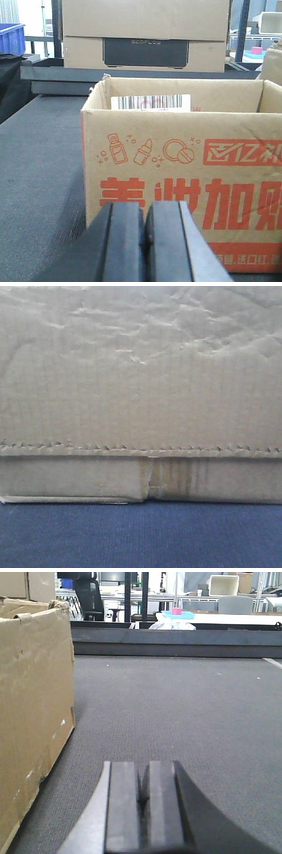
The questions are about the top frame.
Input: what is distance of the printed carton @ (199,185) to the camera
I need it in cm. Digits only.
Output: 27.6
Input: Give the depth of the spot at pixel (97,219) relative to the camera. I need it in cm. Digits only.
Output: 9.4
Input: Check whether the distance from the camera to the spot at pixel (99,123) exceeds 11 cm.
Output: Yes
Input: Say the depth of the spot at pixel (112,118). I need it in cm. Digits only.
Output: 25.5
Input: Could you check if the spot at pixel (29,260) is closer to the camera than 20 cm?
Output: No
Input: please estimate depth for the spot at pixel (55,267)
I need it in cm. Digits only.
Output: 7.3
